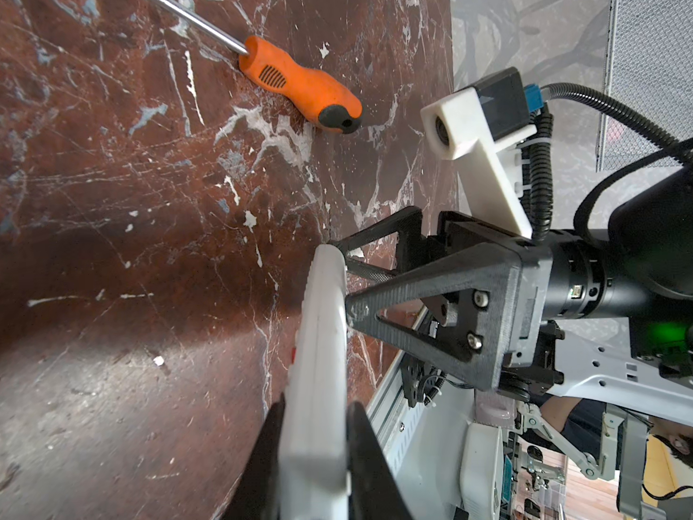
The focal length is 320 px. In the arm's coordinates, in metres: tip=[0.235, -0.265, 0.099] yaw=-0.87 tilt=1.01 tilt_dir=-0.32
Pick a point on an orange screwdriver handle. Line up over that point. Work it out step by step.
Orange screwdriver handle: at (321, 97)
Where the gripper would land: (156, 357)
Offset right in the picture ≈ 0.090 m
Offset up in the picture ≈ 0.135 m
Picture right, in the arm's axes = (cos(yaw), sin(yaw)) = (cos(-0.87), sin(-0.87)) = (0.645, -0.764)
Picture up, in the arm's axes = (-sin(yaw), cos(yaw)) = (0.764, 0.645)
Move = offset right × picture right + offset up × picture up = 0.090 × (0.645, -0.764) + 0.135 × (0.764, 0.645) = (0.161, 0.018) m
Goal = tip + move = (0.235, -0.265) + (0.161, 0.018) = (0.396, -0.247) m
Length of the move = √(0.161² + 0.018²) = 0.162 m
Lined up before moving (within 0.02 m)? 0.162 ≥ 0.02, so no
